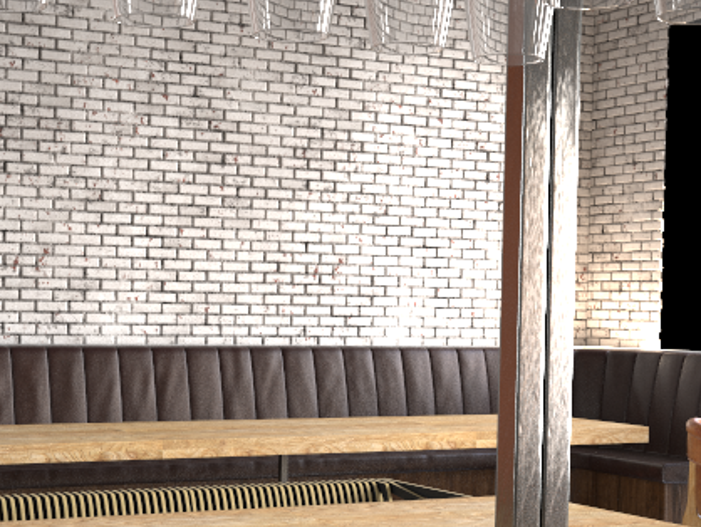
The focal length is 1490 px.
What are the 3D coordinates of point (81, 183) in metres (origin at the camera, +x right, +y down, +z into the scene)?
(-1.64, -0.49, 9.04)

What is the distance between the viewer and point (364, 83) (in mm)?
10092

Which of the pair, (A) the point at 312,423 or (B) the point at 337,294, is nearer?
(A) the point at 312,423

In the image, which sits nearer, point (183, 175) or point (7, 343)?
point (7, 343)

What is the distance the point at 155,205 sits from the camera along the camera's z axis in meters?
9.30

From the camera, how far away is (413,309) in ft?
33.7

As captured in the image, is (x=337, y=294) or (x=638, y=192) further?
(x=638, y=192)

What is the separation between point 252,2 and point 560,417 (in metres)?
0.65

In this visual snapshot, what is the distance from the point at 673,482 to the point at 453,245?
7.91 ft

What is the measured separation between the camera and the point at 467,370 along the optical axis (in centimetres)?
990

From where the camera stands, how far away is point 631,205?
10.7m

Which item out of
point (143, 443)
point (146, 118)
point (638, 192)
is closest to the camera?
point (143, 443)

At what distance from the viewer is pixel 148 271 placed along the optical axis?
9266 millimetres

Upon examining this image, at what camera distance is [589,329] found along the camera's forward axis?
433 inches

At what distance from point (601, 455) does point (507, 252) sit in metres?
7.77

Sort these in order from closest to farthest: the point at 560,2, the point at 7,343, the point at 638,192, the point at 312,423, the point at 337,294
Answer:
the point at 560,2 → the point at 312,423 → the point at 7,343 → the point at 337,294 → the point at 638,192

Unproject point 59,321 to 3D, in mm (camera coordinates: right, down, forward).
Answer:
(-1772, 351, 8961)

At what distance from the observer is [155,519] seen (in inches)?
173

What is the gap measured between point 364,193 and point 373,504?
212 inches

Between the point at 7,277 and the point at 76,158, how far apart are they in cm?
85

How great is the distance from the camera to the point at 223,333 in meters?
9.52

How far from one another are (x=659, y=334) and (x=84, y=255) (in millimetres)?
4686

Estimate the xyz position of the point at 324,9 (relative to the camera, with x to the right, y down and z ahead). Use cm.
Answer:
(-3, -25, 147)
